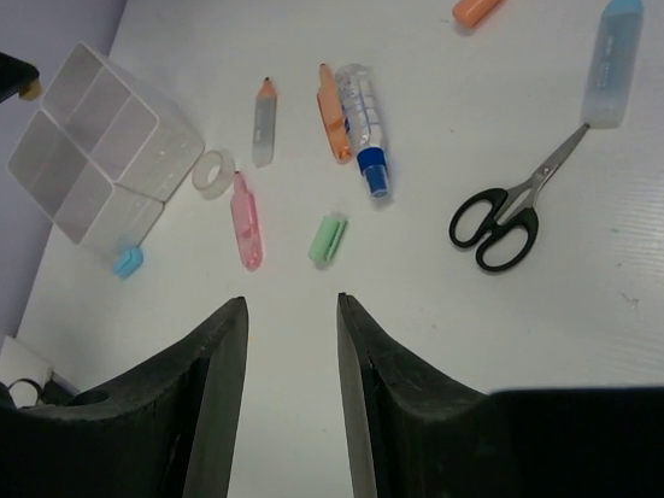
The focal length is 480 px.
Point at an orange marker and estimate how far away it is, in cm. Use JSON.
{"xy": [328, 101], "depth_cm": 45.0}
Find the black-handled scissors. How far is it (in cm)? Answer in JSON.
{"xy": [503, 198], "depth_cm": 33.2}
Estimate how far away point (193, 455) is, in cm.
7.8
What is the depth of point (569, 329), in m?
0.291
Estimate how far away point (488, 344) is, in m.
0.317
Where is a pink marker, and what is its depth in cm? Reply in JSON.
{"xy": [242, 200], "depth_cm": 49.1}
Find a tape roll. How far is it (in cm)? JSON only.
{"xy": [218, 158], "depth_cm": 53.0}
